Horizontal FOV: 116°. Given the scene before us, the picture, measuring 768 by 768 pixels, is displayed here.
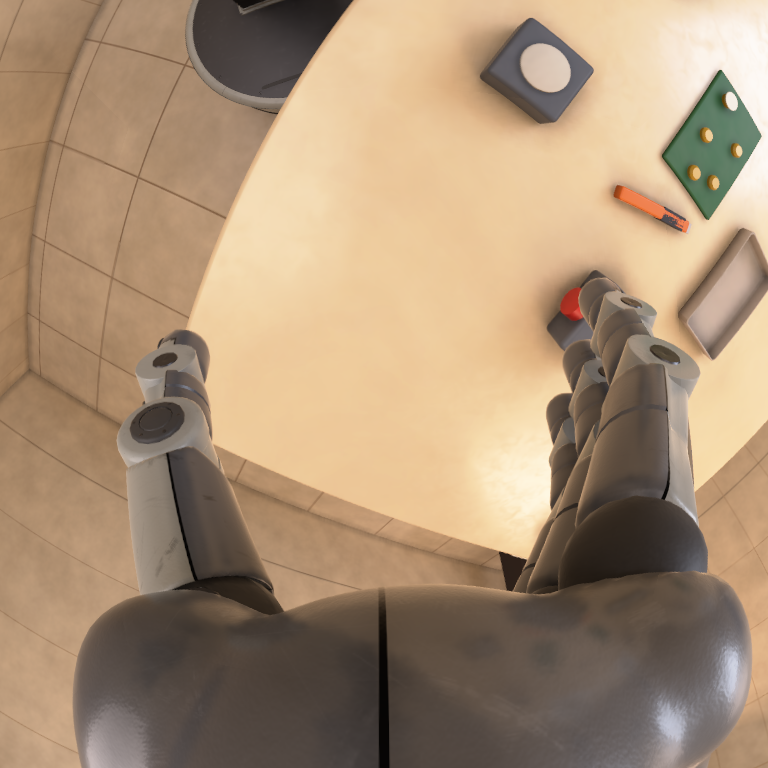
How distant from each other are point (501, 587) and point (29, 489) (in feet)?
9.71

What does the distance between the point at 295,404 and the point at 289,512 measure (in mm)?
1646

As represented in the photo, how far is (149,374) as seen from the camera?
12.0cm

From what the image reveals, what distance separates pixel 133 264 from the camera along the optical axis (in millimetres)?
1239

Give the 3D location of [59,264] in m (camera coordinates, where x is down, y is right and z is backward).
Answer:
(-0.538, -1.461, -1.200)

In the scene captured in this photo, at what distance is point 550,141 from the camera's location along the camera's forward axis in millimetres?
342

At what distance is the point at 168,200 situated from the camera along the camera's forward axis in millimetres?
1109

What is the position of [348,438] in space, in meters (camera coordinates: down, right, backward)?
(0.086, -0.056, -0.594)

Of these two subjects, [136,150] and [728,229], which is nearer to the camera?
[728,229]

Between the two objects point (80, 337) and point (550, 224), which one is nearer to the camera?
point (550, 224)

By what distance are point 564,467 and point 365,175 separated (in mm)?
368

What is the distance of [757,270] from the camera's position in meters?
0.40

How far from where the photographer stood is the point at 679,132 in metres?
0.30

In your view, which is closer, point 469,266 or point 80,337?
point 469,266

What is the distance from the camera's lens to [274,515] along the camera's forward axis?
1.93 meters

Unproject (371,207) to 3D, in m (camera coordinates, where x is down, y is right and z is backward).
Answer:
(-0.200, -0.014, -0.397)

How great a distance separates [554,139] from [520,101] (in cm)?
7.0

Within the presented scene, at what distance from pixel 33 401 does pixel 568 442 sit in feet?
7.71

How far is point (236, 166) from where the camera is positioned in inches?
41.86

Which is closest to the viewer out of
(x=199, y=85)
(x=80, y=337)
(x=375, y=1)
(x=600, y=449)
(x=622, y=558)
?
(x=622, y=558)

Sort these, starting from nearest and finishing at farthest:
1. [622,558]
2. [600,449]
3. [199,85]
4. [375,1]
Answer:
[622,558], [600,449], [375,1], [199,85]

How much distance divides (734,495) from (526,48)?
246.4 centimetres

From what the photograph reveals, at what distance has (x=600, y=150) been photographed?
0.34 meters
